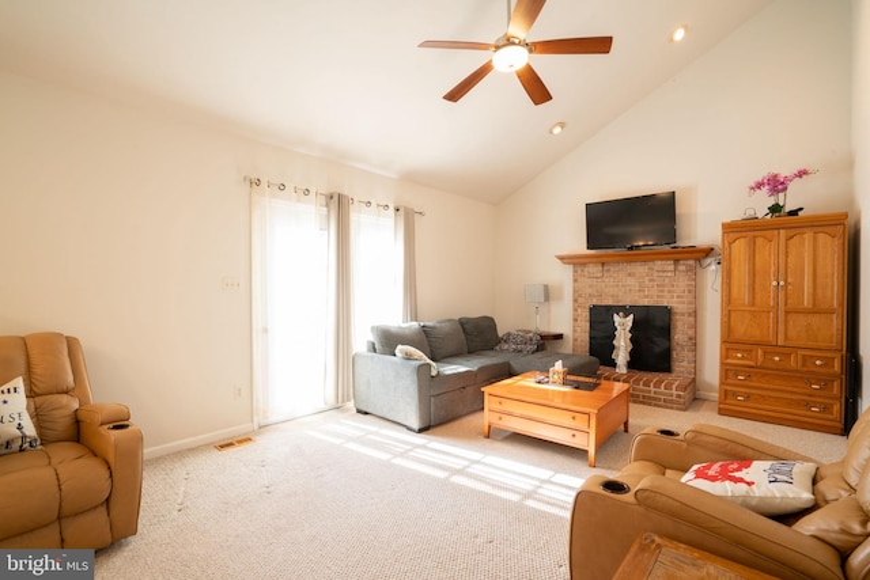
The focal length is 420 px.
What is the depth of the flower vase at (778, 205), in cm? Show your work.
Endpoints: (778, 191), (776, 217)
Physical size ≈ 24.8 cm
Size in the image = √((778 - 776)² + (217 - 191)²) = 26 px
Depth = focal length × physical size / size in the image = 420 × 24.8 / 26 = 400.6 cm
